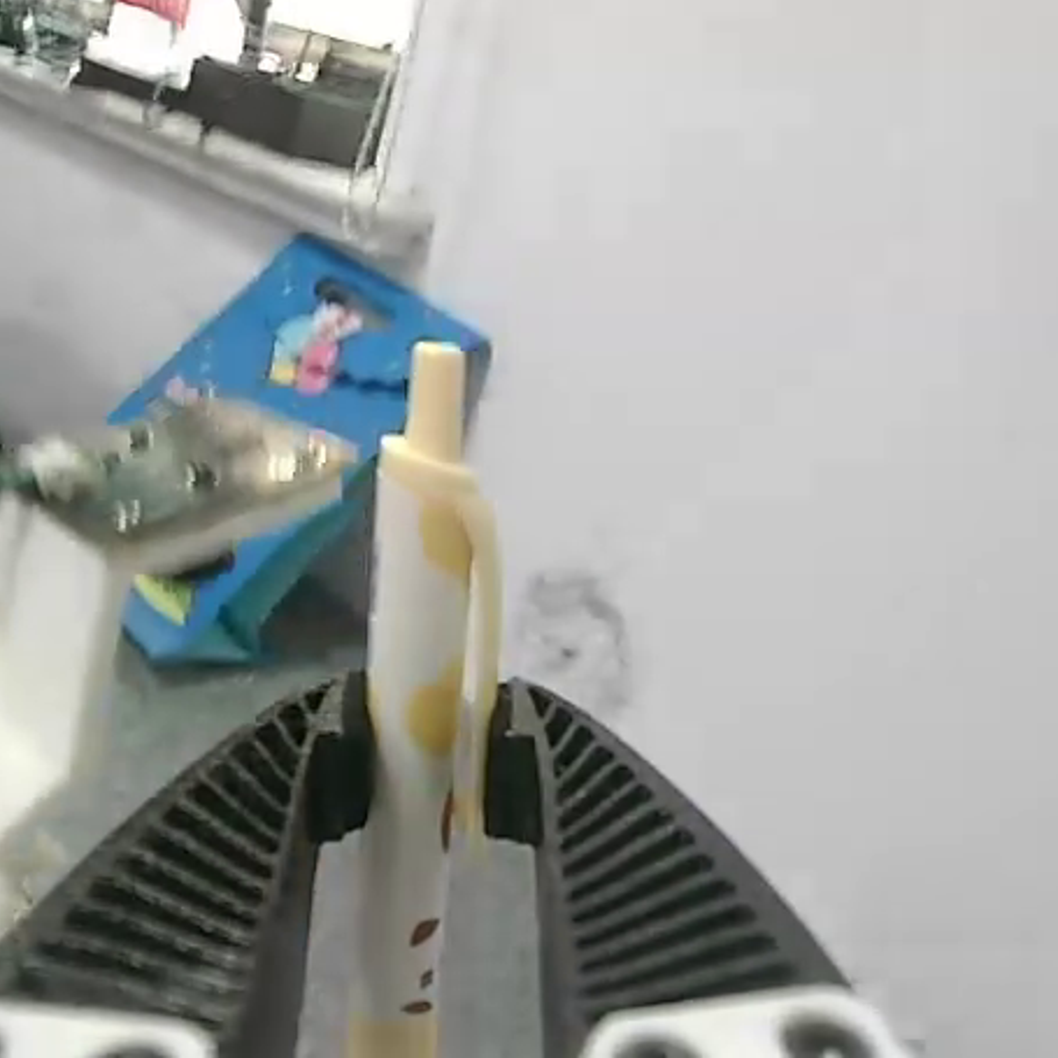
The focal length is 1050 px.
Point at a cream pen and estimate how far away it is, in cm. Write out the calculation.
Location: (435, 668)
Endpoints: (368, 699), (491, 705)
Apparent span = √((491 - 368)² + (705 - 699)²) = 123 px
Real span ≈ 1.4 cm
Distance from the camera = focal length · real span / apparent span = 1050 · 1.4 / 123 = 12.0 cm
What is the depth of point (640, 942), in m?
0.082
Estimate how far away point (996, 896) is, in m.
0.459
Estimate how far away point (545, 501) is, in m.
0.604
